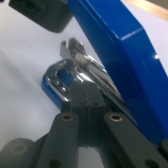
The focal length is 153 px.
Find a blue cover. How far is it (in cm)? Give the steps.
Location: (131, 70)
Edges: (113, 81), (157, 55)
Size in pixels = √((157 − 113)² + (81 − 55)²) = 51 px
Actual size ≈ 2.8 cm
Distance from the camera = focal length × actual size ÷ size in pixels = 153 × 2.8 ÷ 51 = 8.4 cm
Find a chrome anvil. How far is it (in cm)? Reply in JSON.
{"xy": [59, 80], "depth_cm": 12.9}
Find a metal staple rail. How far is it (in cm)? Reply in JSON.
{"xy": [85, 63], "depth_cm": 11.5}
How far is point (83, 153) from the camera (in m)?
0.11
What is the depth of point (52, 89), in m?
0.13
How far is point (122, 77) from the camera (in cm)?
8.4
